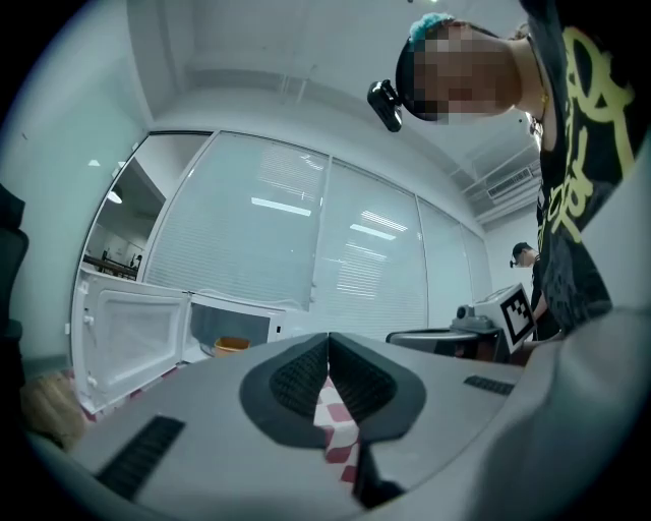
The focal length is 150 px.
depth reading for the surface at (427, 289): 128.9 centimetres
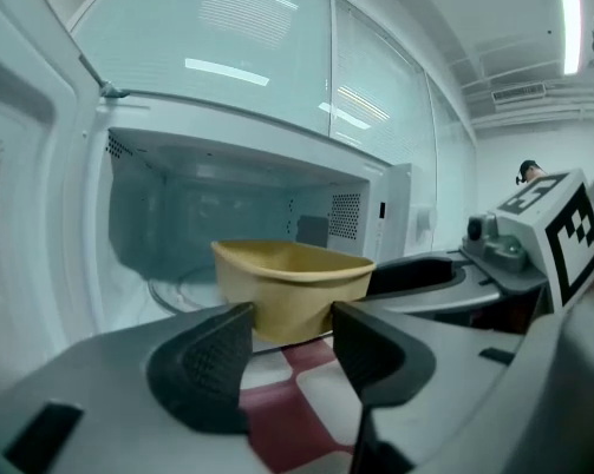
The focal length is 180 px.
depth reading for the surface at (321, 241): 30.9 centimetres
